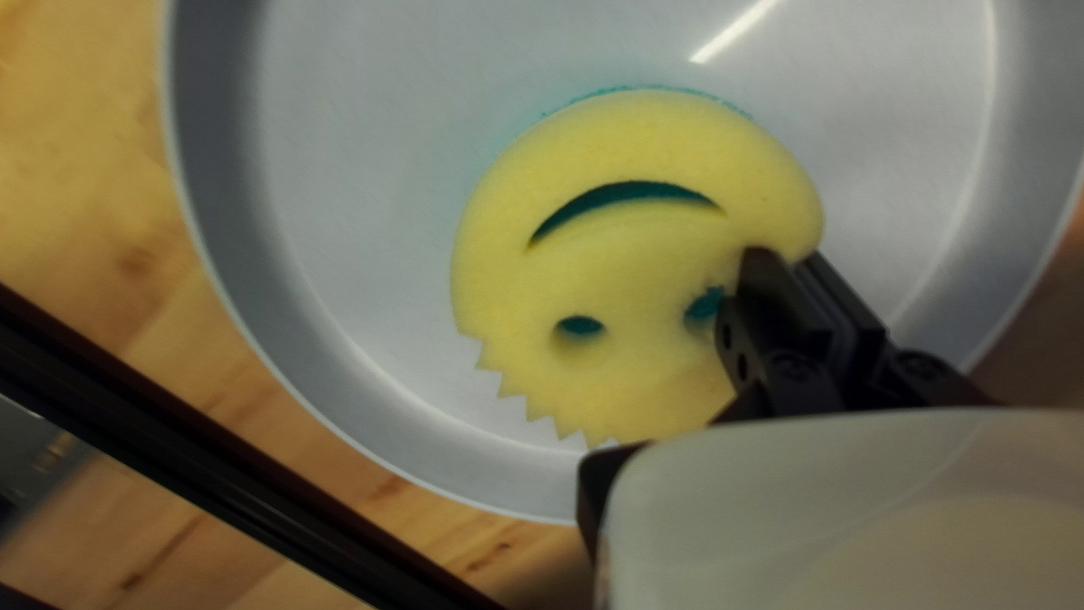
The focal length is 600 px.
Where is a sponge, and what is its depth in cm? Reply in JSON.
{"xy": [632, 255], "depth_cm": 14.8}
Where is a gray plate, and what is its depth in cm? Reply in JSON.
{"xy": [339, 170], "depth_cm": 18.1}
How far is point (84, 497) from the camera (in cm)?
24.9
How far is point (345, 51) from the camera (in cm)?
16.5
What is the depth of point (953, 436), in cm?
7.5
